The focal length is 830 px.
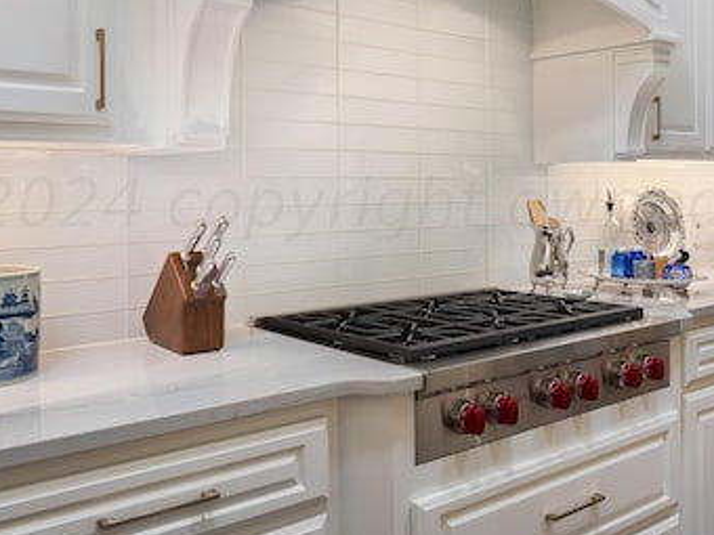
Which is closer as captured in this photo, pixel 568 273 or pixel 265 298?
pixel 265 298

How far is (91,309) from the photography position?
1935 mm

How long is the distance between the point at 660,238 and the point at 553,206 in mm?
430

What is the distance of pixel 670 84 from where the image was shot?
2.75 m

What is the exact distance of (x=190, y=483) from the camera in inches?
55.9

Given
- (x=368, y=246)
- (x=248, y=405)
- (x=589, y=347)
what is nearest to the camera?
(x=248, y=405)

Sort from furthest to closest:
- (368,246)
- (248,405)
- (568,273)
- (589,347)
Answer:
1. (568,273)
2. (368,246)
3. (589,347)
4. (248,405)

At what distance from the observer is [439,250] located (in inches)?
99.4

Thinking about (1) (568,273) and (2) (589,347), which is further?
(1) (568,273)

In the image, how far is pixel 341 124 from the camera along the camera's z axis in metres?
2.28

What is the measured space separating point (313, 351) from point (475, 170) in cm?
101

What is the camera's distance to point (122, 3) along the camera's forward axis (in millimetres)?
1617

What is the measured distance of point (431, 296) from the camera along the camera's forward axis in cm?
243

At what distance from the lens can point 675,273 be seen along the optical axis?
8.32ft

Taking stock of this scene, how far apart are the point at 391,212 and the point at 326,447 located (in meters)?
0.96

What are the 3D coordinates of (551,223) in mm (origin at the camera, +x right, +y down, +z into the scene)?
(628, -142, 2637)

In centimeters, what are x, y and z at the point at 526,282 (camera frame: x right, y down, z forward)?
(57, 5, 276)

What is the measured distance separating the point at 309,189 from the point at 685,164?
184 centimetres

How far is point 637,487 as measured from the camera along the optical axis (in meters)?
2.08

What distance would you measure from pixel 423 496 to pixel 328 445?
216 millimetres

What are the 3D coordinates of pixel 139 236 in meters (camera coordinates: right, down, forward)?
(-0.49, -0.08, 1.98)

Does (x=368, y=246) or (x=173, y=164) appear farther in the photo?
(x=368, y=246)

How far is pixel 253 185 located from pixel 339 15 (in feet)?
1.75
